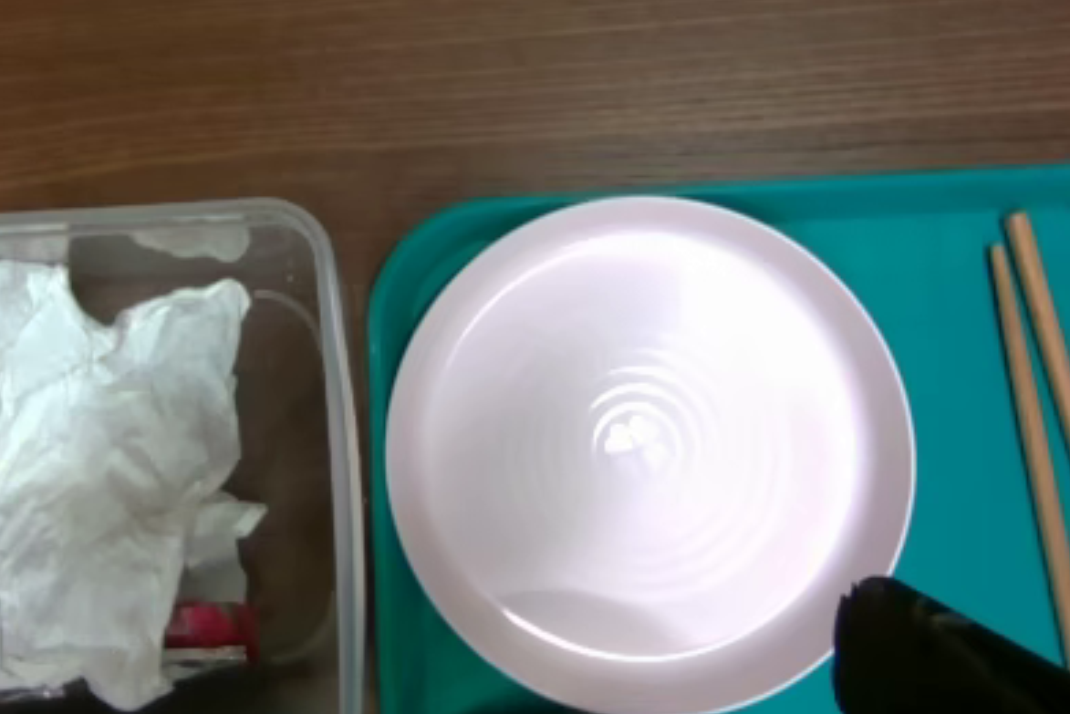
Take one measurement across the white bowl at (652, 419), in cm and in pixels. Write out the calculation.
Real size ≈ 18.9 cm
Edge pixels: (492, 663), (802, 250)
Apparent size = √((802 - 492)² + (663 - 250)²) = 516 px
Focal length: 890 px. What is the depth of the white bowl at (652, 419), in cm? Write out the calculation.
Distance from the camera = focal length · real size / apparent size = 890 · 18.9 / 516 = 32.6 cm
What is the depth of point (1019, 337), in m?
0.330
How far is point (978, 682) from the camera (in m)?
0.073
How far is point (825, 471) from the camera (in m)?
0.324
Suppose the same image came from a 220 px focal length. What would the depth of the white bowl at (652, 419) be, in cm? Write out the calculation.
Distance from the camera = focal length · real size / apparent size = 220 · 18.9 / 516 = 8.1 cm
